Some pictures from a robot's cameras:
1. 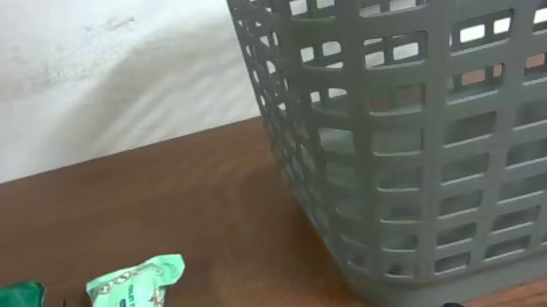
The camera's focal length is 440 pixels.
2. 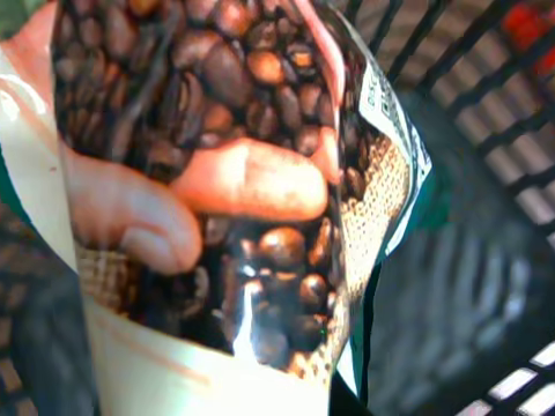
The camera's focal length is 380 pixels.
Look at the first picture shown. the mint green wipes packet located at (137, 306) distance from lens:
0.274 m
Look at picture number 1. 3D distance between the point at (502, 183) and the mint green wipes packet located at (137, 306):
0.227 m
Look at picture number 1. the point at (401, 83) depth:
0.193 m
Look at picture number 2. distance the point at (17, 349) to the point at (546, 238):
0.374 m
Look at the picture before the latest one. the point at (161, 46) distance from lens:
0.563 m
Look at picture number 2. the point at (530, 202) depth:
0.278 m
